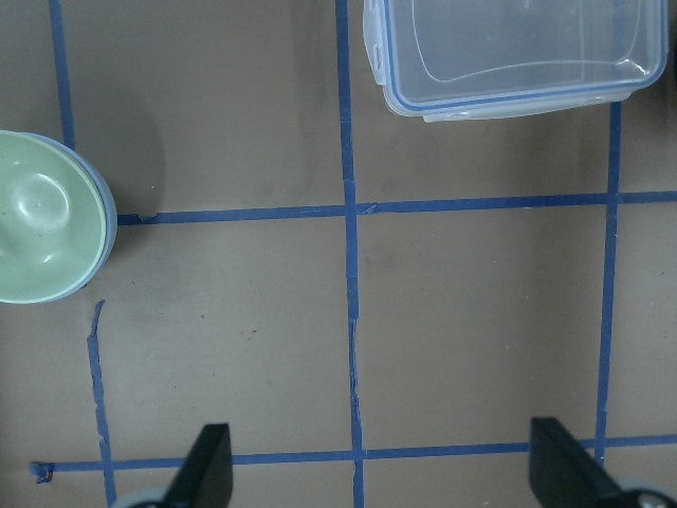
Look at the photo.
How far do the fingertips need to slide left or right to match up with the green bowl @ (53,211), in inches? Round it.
left: 10

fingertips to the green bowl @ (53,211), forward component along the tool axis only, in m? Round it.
0.28

